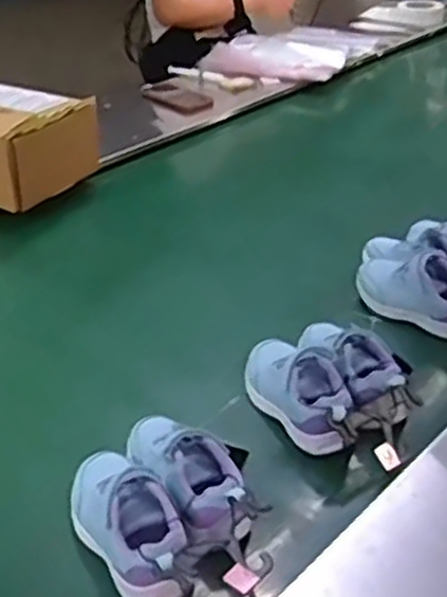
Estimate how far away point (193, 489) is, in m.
0.657
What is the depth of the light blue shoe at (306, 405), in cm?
78.5
